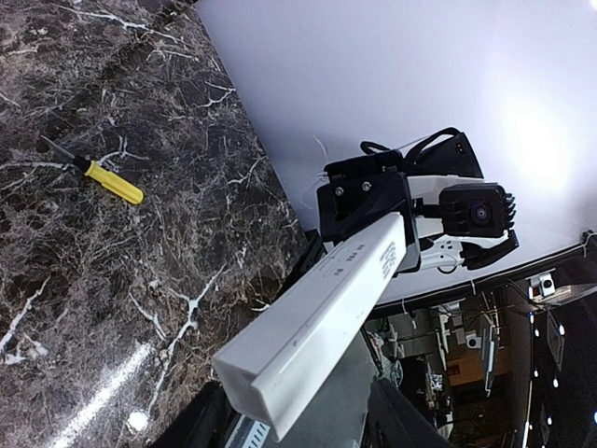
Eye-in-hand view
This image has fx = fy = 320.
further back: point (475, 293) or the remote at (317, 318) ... point (475, 293)
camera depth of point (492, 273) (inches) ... 29.1
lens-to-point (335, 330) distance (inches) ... 4.6
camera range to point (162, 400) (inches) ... 12.1
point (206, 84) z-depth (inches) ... 23.2
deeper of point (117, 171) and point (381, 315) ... point (381, 315)
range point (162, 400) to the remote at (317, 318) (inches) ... 11.8
